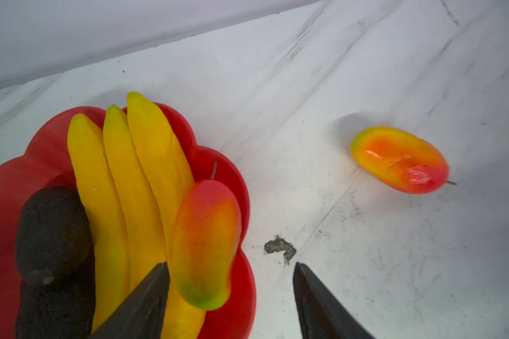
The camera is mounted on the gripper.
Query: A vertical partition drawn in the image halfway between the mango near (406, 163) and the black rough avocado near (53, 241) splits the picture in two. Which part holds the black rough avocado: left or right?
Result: Left
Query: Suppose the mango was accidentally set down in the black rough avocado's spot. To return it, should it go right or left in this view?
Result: Right
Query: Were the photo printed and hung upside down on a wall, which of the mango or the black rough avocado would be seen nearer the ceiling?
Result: The black rough avocado
